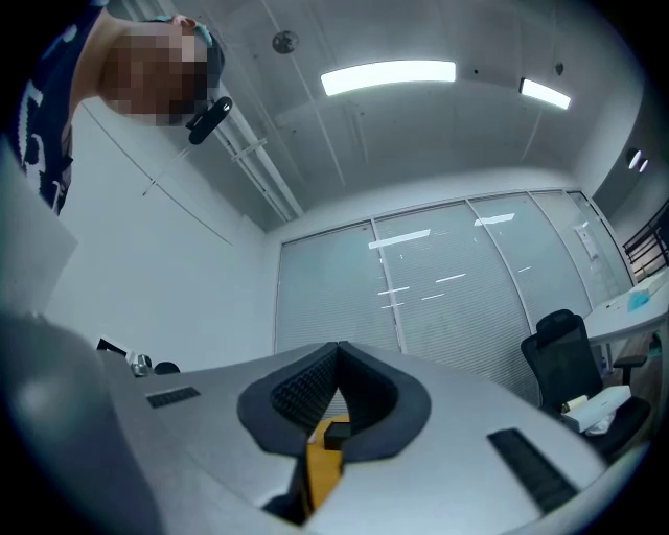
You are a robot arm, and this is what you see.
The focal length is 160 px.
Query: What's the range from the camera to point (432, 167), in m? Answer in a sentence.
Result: From the viewpoint of this photo, point (432, 167) is 1.67 meters away.
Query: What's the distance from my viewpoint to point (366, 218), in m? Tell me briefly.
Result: By my estimate, point (366, 218) is 1.56 meters from the camera.
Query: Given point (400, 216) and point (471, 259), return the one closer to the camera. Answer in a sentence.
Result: Checking point (400, 216) against point (471, 259), the one with less depth is point (471, 259).
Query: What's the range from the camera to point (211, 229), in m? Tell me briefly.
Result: The z-distance from the camera to point (211, 229) is 1.18 meters.
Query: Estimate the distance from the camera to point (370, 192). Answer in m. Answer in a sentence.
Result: In this image, the depth of point (370, 192) is roughly 1.73 meters.
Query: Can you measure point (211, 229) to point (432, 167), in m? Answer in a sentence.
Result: The vector from point (211, 229) to point (432, 167) has a length of 2.58 meters.
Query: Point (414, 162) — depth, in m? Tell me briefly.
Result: Point (414, 162) sits 1.79 meters from the camera.
